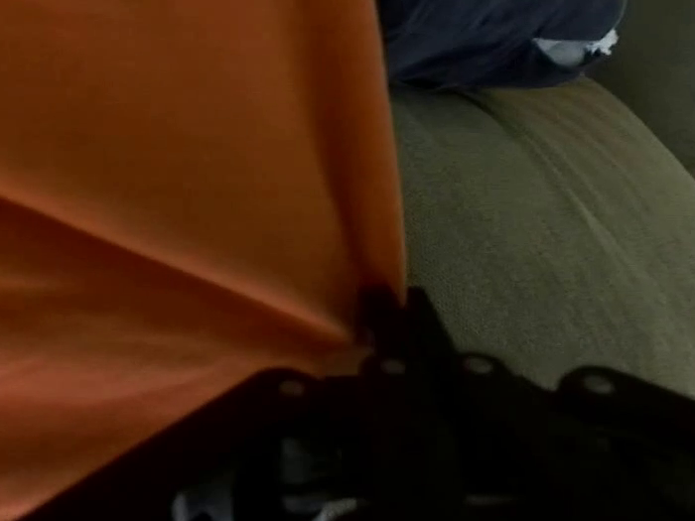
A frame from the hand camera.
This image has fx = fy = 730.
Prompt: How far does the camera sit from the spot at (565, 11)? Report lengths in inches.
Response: 24.9 in

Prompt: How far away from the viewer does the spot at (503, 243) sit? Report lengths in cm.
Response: 62.7 cm

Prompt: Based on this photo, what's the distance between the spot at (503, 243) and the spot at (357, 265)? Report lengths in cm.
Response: 47.1 cm

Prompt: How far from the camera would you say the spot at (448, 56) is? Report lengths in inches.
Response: 23.5 in

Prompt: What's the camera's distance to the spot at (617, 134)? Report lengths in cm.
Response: 88.4 cm

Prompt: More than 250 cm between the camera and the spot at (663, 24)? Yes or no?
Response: no

